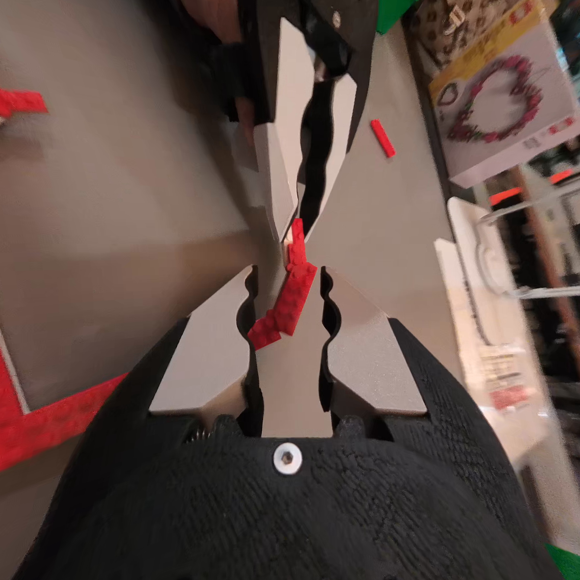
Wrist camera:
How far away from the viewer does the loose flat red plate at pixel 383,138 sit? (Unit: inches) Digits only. 11.8
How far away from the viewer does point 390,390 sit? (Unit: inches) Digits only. 2.7
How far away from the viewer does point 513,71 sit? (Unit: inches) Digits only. 13.0
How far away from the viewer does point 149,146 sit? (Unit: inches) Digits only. 6.0
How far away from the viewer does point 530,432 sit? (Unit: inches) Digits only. 13.5
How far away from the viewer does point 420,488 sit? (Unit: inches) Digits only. 1.8
